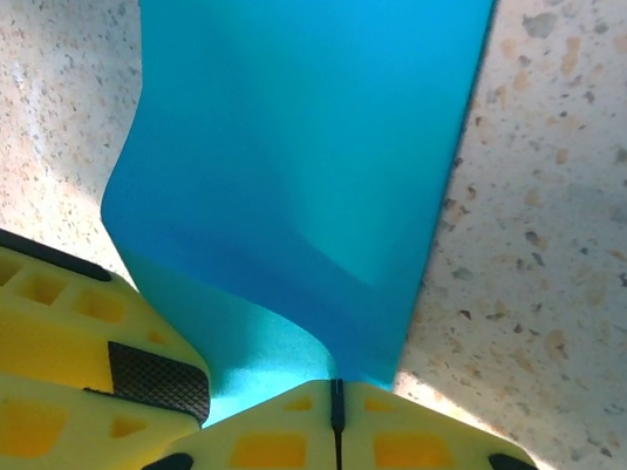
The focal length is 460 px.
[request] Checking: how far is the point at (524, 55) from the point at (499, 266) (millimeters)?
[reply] roughly 35 millimeters
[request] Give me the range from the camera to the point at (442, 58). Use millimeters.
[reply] roughly 76 millimeters
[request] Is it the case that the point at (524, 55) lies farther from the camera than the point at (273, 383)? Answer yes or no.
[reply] no
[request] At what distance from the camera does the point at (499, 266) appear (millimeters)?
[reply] roughly 80 millimeters
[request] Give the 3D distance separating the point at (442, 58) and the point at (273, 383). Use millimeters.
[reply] roughly 82 millimeters
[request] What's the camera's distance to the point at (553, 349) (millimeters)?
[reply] roughly 78 millimeters
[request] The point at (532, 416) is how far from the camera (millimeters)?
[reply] roughly 84 millimeters
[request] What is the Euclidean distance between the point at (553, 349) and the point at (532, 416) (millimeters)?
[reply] roughly 15 millimeters
